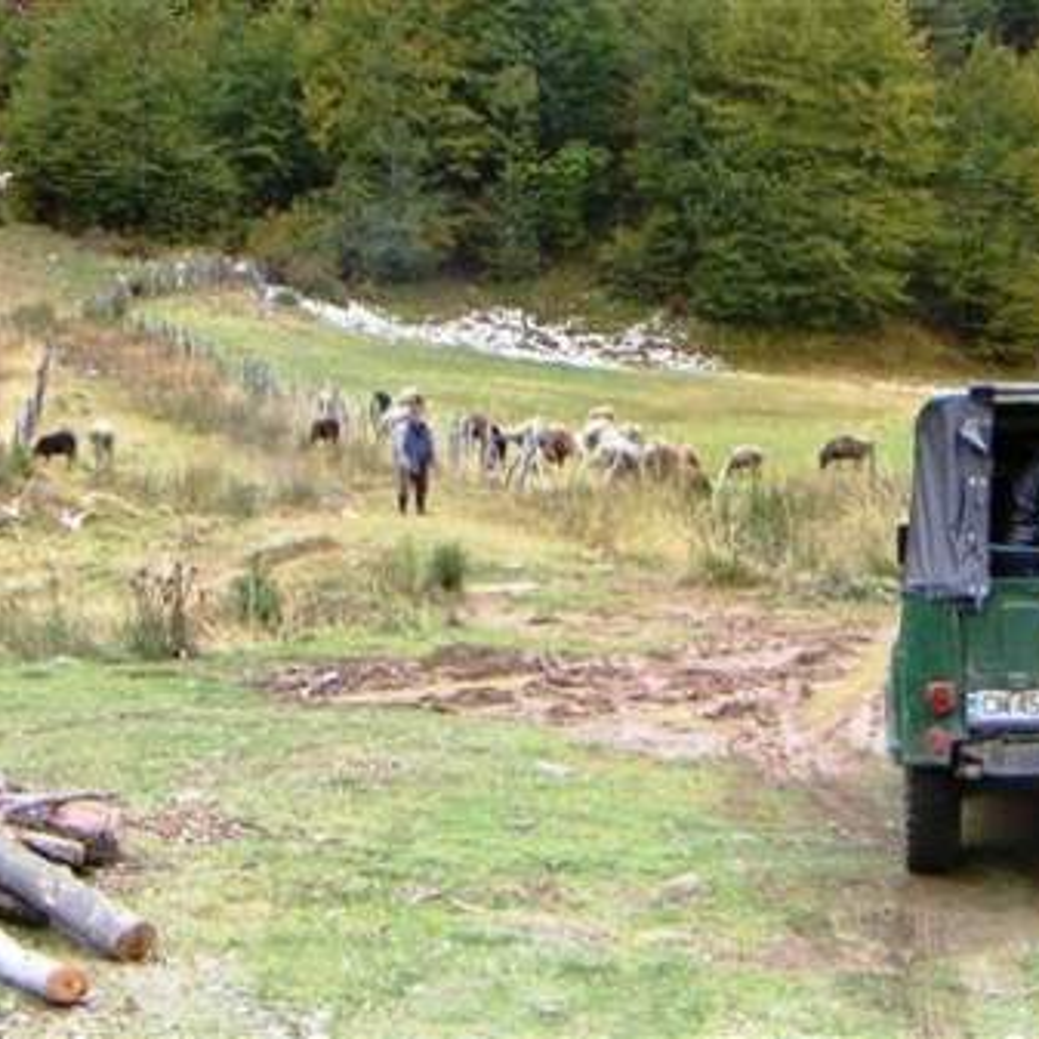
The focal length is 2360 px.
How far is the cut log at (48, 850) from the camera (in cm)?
825.0
